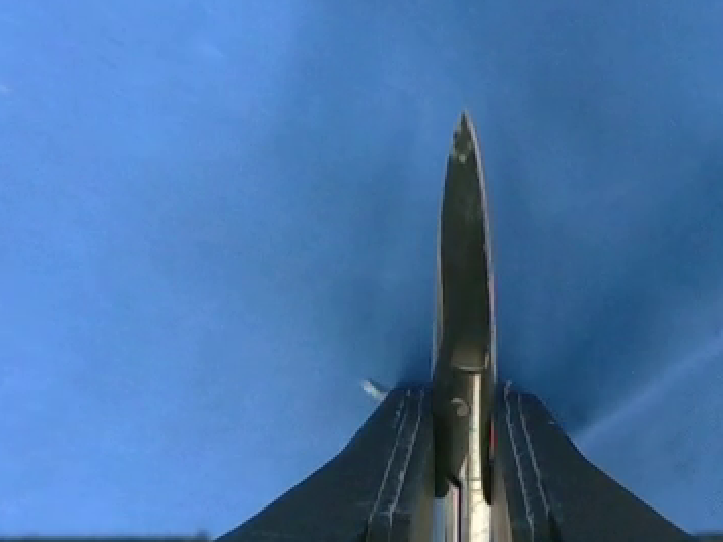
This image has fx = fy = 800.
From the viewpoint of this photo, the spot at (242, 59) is 119mm away.
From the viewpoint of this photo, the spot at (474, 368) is 126mm away.
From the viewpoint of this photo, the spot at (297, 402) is 149mm away.
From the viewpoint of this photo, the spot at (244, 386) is 147mm away.
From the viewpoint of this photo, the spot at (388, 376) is 147mm away.
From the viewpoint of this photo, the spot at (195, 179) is 128mm away.
